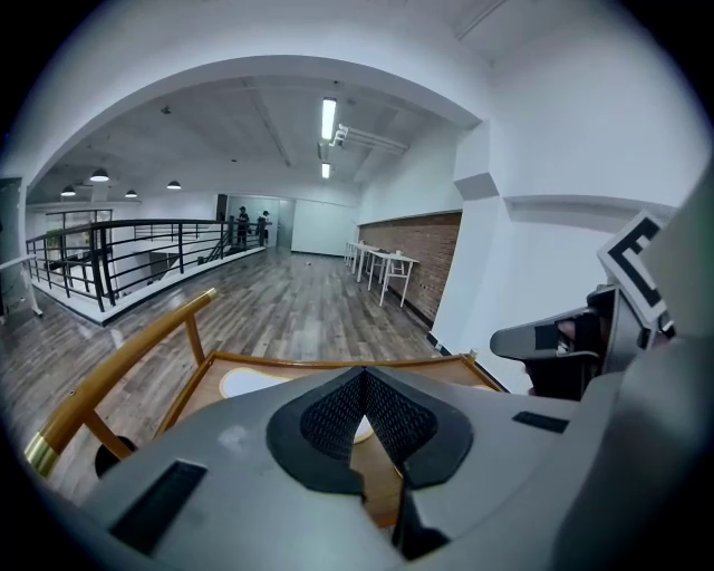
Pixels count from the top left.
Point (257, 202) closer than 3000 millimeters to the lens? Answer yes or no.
no
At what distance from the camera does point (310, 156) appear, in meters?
about 4.141 meters
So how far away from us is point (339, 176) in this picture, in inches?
about 199.4 inches
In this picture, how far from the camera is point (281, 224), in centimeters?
about 523.3 centimeters
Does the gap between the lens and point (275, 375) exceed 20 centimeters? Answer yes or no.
yes
